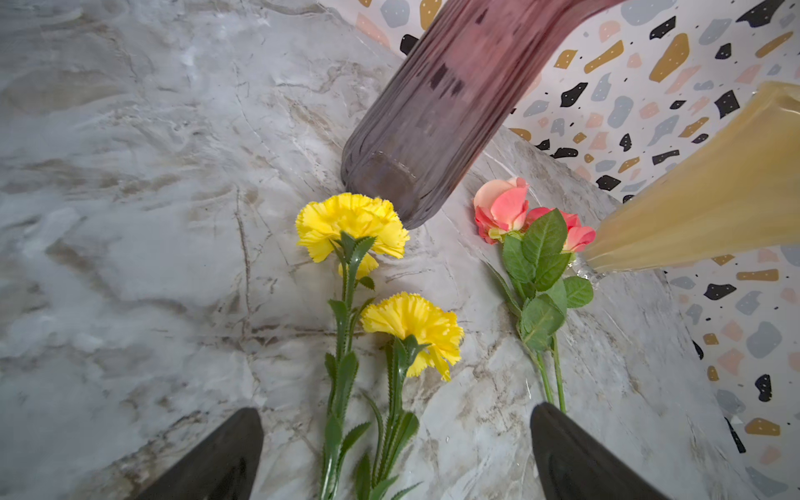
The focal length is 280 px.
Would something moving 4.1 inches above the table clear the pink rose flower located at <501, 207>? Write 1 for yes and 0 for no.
1
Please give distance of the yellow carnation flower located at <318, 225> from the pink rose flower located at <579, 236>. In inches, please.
Close to 11.7 inches.
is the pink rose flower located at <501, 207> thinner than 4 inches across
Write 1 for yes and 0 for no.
1
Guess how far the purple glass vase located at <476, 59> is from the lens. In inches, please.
Its depth is about 6.4 inches.
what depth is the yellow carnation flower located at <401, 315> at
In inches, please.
It's 7.4 inches away.
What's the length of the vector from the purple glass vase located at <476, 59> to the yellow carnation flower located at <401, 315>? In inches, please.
I'd say 6.0 inches.
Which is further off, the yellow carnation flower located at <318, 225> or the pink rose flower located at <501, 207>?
The pink rose flower is further.
